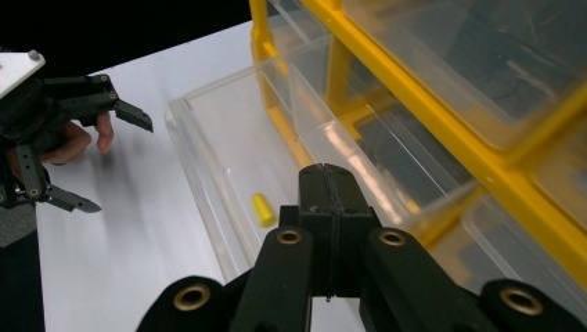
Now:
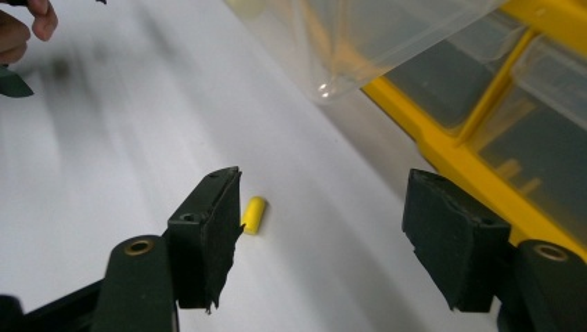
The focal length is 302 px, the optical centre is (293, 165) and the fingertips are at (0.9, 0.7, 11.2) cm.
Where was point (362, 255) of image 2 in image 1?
out of view
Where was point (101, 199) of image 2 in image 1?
[138, 281]
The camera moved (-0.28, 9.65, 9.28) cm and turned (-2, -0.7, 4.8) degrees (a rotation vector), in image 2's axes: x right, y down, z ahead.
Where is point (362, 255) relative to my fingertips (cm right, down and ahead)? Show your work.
Same point in image 1: out of view, so can't triangulate
Depth ≈ 18.4 cm
Right of the camera = (x - centre x) * depth / focal length = (362 - 293) * 18.4 / 302 = 4.2 cm
Down from the camera = (y - centre y) * depth / focal length = (255 - 165) * 18.4 / 302 = 5.5 cm
From the fingertips = (right, down, depth) - fingertips = (4.2, 5.5, 18.4) - (0.9, 0.7, 11.2) = (3.3, 4.8, 7.2) cm
Between the fingers? no
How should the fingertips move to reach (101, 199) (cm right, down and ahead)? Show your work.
Same point in image 1: (138, 281)
Lens distortion: small
Corrected for the turn = (138, 281) rotated by (2, 0.7, -4.8) degrees = (154, 281)
Disparity in y = 281 - 199 = 82 px
Pixels from centre = 281 - 165 = 116 px
Depth = (focal length * move down - pixels from centre * move ahead) / disparity = (302 * 9.65 - 116 * 9.28) / 82 = (2914.3 - 1076.48) / 82 = 1837.82 / 82 = 22.4 cm
Right of the camera = (x - centre x) * depth / focal length = (101 - 293) * 22.4 / 302 = -14.2 cm
Down from the camera = (y - centre y) * depth / focal length = (199 - 165) * 22.4 / 302 = 2.5 cm
From the fingertips = (right, down, depth) - fingertips = (-14.2, 2.5, 22.4) - (0.9, 0.7, 11.2) = (-15.1, 1.8, 11.2) cm
Between the fingers? no
